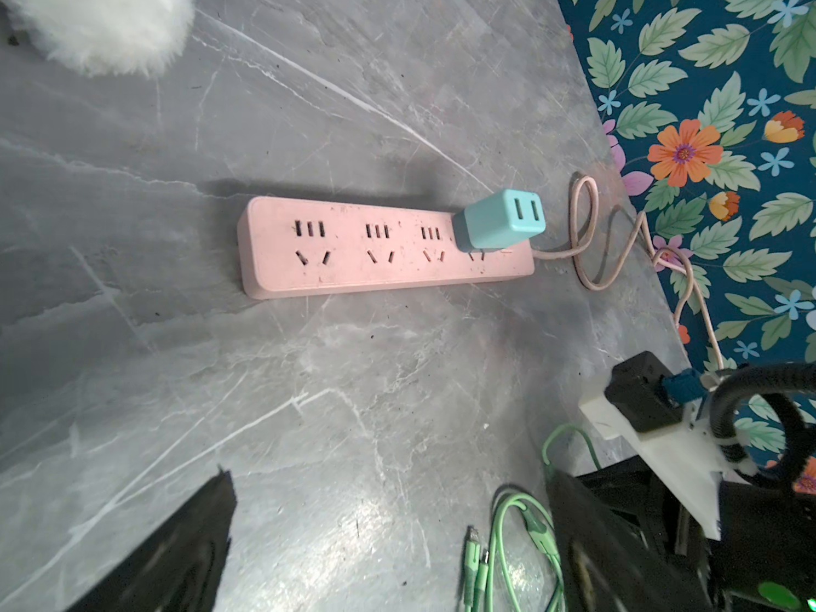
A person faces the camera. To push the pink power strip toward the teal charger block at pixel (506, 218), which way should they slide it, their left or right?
Left
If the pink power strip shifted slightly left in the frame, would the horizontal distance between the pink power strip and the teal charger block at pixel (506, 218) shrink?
No
